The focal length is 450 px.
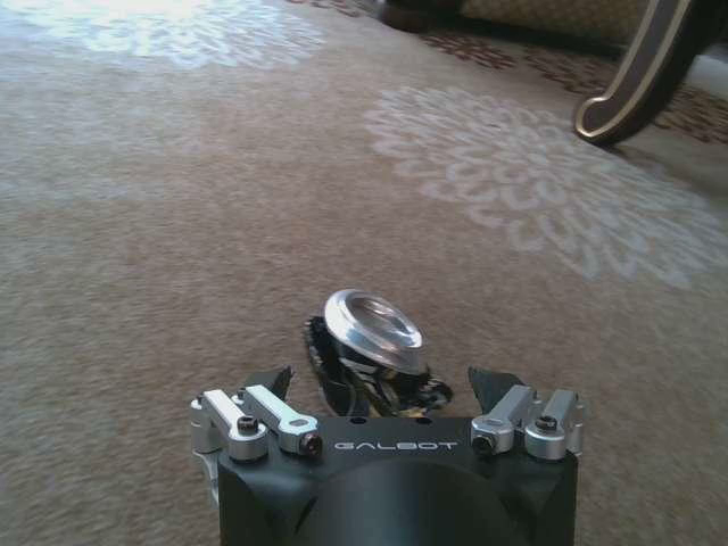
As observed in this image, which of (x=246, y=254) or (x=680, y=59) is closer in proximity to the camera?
(x=246, y=254)

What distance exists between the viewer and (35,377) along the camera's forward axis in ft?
0.687

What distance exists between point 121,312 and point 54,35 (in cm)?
45.8

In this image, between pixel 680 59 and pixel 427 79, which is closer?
pixel 680 59

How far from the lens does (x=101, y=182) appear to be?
13.02 inches

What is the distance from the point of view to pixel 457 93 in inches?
26.62

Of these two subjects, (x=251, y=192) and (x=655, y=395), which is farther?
(x=251, y=192)

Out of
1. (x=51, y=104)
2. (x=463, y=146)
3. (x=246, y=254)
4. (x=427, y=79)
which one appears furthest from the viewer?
(x=427, y=79)

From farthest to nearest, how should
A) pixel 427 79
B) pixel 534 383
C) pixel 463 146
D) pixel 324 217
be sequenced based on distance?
pixel 427 79
pixel 463 146
pixel 324 217
pixel 534 383

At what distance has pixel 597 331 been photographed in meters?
0.325

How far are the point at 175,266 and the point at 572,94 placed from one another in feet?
2.680

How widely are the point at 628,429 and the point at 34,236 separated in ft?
1.256

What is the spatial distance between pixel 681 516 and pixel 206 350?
10.38 inches

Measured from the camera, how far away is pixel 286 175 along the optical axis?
392mm

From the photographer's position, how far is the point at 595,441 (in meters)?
0.250

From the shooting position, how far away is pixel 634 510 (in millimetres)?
224

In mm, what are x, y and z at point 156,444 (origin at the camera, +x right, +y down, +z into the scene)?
(-91, 76, 198)

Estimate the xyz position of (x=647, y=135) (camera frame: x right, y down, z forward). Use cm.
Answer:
(47.9, -23.3, 72.6)

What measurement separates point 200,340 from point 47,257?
0.113 metres

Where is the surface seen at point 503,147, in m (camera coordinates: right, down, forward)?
(0.181, -0.161, 0.553)

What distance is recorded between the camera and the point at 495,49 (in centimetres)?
96.6

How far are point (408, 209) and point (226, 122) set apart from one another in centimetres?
20.7

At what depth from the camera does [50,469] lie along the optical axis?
0.182 metres
